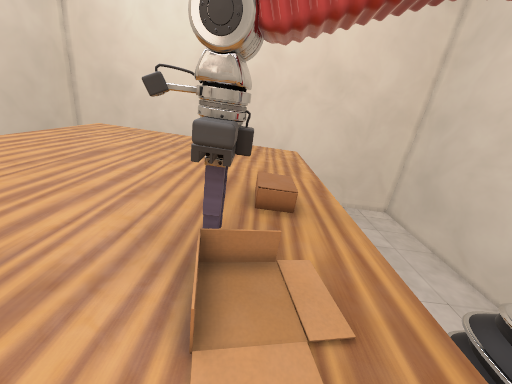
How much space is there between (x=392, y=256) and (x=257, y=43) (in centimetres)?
206.0

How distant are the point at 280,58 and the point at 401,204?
1.981m

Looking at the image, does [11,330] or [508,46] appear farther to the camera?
[508,46]

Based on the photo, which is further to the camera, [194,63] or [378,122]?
[378,122]

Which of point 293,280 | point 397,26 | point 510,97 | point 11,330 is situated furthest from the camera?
point 397,26

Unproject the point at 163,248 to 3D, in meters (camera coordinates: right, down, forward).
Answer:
(-0.153, 0.094, 0.378)

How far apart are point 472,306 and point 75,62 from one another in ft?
12.311

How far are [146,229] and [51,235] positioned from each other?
5.45 inches

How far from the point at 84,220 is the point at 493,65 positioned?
8.685ft

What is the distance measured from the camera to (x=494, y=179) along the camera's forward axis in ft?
5.218

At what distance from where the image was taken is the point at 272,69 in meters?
2.204

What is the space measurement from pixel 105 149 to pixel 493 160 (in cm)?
237.4

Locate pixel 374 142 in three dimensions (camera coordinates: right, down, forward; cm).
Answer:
(127.3, -53.2, 245.0)

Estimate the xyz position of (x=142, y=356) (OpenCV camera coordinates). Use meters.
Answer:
(-0.111, 0.160, 0.222)

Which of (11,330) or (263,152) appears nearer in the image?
(11,330)

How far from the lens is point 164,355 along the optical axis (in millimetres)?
226

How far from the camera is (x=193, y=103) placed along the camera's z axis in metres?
2.318

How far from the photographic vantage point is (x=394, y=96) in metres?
2.285

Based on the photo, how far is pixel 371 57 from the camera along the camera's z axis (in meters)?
2.163

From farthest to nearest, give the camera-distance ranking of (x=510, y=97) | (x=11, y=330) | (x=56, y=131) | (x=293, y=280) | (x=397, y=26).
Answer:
1. (x=397, y=26)
2. (x=510, y=97)
3. (x=56, y=131)
4. (x=293, y=280)
5. (x=11, y=330)

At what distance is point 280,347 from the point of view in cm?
24.4

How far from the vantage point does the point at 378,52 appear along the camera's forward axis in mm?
2148

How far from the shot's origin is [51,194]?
1.611 feet
